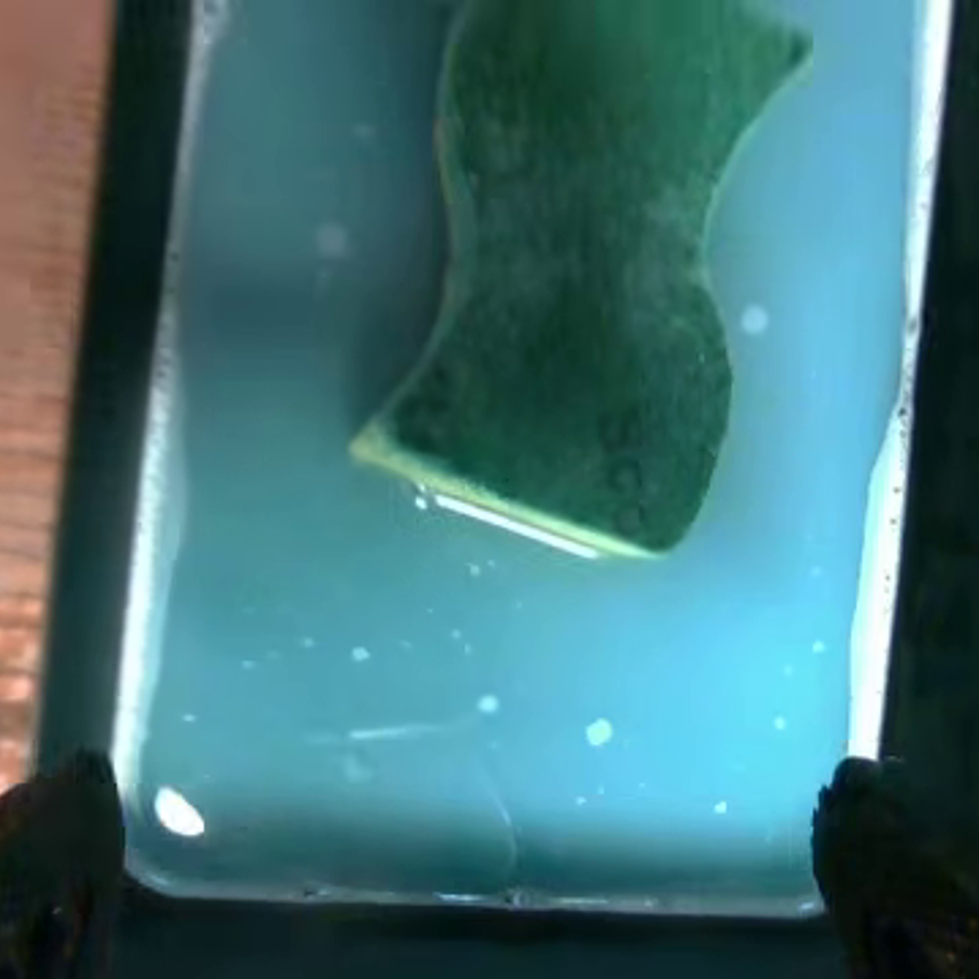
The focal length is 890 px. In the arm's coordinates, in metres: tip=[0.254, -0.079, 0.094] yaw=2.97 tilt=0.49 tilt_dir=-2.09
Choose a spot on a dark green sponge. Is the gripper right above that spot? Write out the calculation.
Dark green sponge: pixel (588, 273)
Spot straight below the gripper: (387, 643)
Gap right in the picture ≈ 0.037 m
Gap up in the picture ≈ 0.077 m
Picture right, in the arm's axes = (cos(yaw), sin(yaw)) = (cos(2.97), sin(2.97)) = (-0.985, 0.171)
Picture up, in the arm's axes = (-sin(yaw), cos(yaw)) = (-0.171, -0.985)
Move = gap right × picture right + gap up × picture up = 0.037 × (-0.985, 0.171) + 0.077 × (-0.171, -0.985) = (-0.050, -0.070) m
New position = tip + move = (0.254, -0.079) + (-0.050, -0.070) = (0.204, -0.149) m
Distance to move = √((-0.050)² + (-0.070)²) = 0.086 m
Lined up (within 0.02 m)? 0.086 ≥ 0.02, so no
